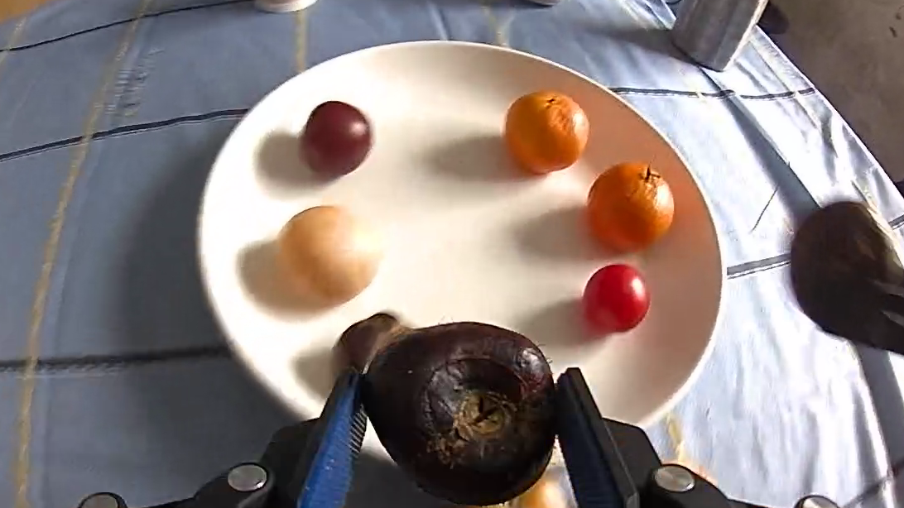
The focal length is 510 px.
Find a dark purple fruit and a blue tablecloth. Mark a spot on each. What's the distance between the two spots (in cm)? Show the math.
Dark purple fruit: pixel (466, 411), depth: about 10.6 cm
Blue tablecloth: pixel (51, 225), depth: about 23.0 cm
Difference across the image: about 24.8 cm
Depth difference = 23.0 - 10.6 = 12.4 cm
Straight-line distance = sqrt(difference across the image^2 + depth difference^2) = sqrt(24.8^2 + 12.4^2) = 27.7 cm
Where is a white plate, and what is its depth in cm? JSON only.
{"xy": [457, 75], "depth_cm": 30.6}
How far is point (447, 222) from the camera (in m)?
0.259
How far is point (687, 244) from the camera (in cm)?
24.9
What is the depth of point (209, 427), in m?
0.191
